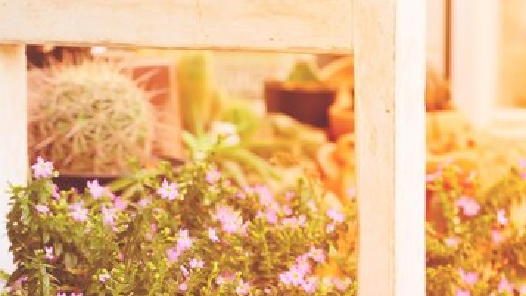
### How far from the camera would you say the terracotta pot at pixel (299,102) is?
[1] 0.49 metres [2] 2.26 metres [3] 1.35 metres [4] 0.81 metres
2

